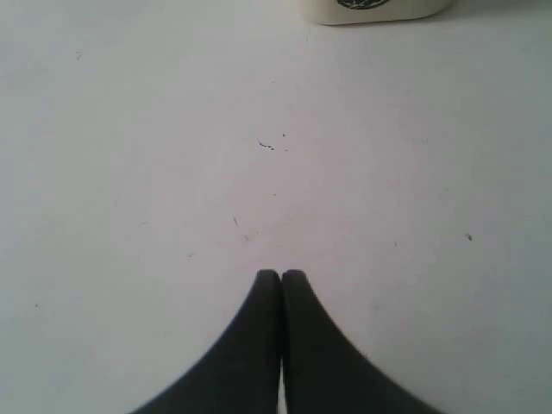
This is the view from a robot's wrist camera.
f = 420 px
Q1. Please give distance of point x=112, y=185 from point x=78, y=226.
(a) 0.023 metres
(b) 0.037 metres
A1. b

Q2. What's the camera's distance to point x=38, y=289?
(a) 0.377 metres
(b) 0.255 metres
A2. b

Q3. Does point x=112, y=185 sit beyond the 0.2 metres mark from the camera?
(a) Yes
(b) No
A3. a

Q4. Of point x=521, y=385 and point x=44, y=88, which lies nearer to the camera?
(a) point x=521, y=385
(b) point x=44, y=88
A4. a

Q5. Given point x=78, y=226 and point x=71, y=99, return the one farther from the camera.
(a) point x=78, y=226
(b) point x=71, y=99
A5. b

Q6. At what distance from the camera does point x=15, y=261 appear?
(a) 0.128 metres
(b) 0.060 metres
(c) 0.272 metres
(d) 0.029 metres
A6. c

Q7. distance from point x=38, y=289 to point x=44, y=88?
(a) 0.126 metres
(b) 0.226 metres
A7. b

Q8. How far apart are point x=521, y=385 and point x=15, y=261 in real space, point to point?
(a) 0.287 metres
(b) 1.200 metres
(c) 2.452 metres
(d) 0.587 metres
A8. a

